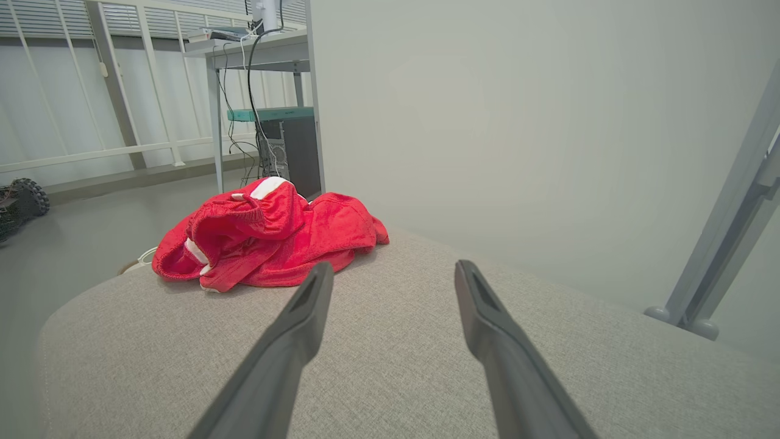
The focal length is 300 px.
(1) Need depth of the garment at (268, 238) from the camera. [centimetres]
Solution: Looks like 34.5 cm.
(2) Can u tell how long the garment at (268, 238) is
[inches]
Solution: Probably 10.3 in.
